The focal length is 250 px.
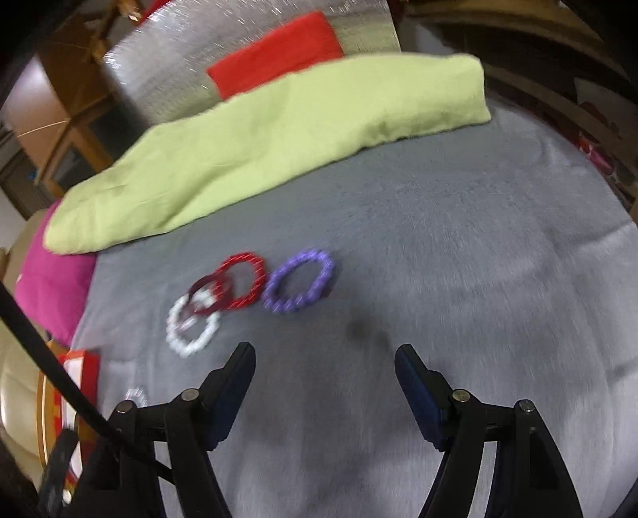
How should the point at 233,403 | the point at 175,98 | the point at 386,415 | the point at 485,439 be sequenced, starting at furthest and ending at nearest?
the point at 175,98 > the point at 386,415 > the point at 233,403 > the point at 485,439

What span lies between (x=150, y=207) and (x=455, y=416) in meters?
0.409

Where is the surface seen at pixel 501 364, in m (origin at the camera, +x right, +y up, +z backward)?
(0.112, -0.052, -0.117)

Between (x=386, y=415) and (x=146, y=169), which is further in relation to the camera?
(x=146, y=169)

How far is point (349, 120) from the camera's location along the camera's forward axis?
9.64 inches

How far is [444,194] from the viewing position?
0.200 metres

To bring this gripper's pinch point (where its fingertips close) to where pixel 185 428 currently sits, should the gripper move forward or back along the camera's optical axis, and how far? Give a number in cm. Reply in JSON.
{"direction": "back", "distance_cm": 7.5}

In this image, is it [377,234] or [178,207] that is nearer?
[377,234]

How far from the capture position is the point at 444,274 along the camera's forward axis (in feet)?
0.530

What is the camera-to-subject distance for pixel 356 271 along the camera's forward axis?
18.6cm

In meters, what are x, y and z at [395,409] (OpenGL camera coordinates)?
(0.042, -0.076, -0.126)

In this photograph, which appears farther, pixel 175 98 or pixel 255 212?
pixel 175 98

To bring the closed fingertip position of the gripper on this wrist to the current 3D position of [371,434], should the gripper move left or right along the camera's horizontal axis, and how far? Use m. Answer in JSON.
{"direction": "right", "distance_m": 0.027}

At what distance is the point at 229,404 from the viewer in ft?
0.257

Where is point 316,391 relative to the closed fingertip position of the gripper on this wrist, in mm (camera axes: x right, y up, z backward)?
(-6, -35, -18)

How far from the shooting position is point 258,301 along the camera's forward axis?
0.656ft

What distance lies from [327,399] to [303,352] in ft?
0.123

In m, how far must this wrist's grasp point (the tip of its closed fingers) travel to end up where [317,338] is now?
0.038

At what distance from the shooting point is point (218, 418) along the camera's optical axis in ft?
0.228

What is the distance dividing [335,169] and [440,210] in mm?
135

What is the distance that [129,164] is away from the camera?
0.373 m

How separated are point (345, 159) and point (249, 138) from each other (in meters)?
0.134

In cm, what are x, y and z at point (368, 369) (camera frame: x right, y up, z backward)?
(2.8, -5.5, -14.5)

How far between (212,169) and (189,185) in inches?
1.66

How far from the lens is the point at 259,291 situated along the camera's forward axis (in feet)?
0.660

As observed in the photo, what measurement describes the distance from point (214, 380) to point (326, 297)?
0.112 m

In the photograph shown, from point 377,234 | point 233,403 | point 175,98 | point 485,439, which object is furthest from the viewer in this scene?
point 175,98
